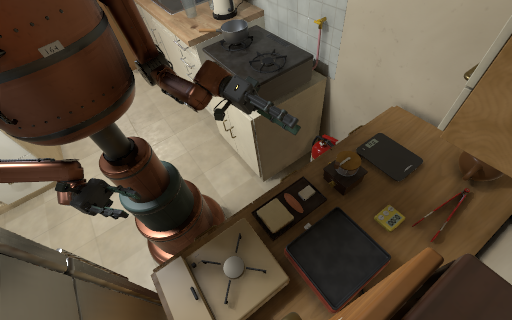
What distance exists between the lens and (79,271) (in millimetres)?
598

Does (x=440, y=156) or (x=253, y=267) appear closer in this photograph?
(x=253, y=267)

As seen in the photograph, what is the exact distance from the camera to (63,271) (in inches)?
21.90

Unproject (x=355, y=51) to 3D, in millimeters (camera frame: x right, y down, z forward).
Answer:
(535, -584, 1310)

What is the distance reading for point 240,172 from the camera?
6.639ft

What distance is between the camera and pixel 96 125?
69.3 cm

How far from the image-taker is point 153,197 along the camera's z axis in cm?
110.4

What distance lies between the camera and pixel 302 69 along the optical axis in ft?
4.73

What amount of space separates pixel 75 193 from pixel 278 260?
0.66 m

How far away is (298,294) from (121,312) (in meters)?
0.51

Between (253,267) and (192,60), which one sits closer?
(253,267)

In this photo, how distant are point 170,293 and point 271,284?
11.98 inches

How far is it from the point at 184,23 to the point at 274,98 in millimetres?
940

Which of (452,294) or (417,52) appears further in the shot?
(417,52)

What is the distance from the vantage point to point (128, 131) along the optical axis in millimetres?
2491

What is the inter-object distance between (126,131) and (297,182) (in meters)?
2.14

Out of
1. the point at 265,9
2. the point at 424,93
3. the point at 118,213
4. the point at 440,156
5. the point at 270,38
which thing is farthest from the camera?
the point at 265,9

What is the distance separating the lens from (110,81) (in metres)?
0.66

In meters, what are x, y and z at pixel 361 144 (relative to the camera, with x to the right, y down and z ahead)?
(0.481, -0.071, 1.109)

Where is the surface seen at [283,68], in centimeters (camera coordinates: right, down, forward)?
(15.5, -51.5, 137.1)

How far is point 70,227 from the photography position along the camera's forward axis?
187.9 centimetres

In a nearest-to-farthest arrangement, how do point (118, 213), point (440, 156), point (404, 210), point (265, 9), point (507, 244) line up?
point (118, 213) < point (507, 244) < point (404, 210) < point (440, 156) < point (265, 9)

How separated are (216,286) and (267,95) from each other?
102.0 centimetres
